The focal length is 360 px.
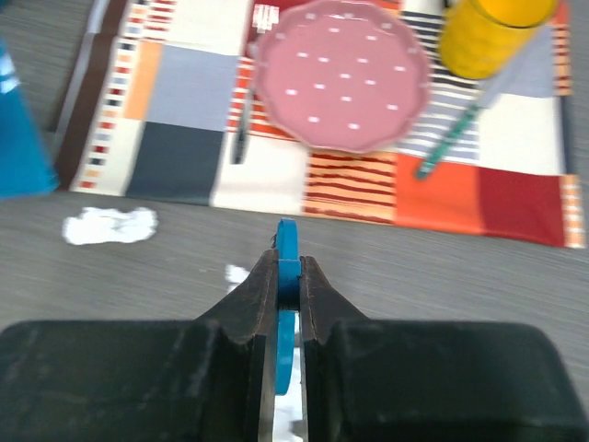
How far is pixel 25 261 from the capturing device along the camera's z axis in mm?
346

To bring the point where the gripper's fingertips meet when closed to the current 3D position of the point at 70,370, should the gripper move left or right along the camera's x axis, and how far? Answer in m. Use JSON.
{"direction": "left", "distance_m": 0.017}

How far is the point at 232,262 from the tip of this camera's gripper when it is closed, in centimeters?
21.5

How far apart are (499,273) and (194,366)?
39.2 cm

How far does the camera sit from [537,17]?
1.172 ft

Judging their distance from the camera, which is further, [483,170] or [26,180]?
[483,170]

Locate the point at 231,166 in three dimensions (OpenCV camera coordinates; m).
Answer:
(-0.067, -0.057, 0.378)

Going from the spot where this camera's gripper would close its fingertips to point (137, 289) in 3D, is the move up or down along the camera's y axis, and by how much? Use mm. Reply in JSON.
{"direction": "down", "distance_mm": 48}

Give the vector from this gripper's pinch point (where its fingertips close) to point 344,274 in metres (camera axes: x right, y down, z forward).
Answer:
(0.051, 0.036, 0.207)

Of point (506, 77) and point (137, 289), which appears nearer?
point (137, 289)

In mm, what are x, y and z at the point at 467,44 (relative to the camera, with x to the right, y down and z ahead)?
(179, -184, 372)

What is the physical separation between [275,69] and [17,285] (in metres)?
0.340

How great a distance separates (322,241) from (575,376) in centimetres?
27.3

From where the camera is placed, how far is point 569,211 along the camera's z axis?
14.66 inches

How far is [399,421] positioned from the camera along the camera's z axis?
29 mm

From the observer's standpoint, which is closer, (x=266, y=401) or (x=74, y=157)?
(x=266, y=401)

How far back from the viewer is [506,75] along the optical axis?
1.368 ft

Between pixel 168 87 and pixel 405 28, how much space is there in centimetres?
27.5

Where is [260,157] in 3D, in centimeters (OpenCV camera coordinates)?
(-3.7, -6.6, 38.1)

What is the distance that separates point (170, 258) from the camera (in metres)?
0.353

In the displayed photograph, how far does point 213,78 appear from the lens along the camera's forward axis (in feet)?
1.323

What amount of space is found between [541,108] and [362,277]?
0.289 m

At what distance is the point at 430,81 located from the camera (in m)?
0.389

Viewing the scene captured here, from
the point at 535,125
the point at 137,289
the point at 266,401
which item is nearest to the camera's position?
the point at 266,401

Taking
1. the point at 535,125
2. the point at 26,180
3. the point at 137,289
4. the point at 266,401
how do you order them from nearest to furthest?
1. the point at 266,401
2. the point at 26,180
3. the point at 137,289
4. the point at 535,125

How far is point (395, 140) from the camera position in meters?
0.369

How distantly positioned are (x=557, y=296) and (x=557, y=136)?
6.94 inches
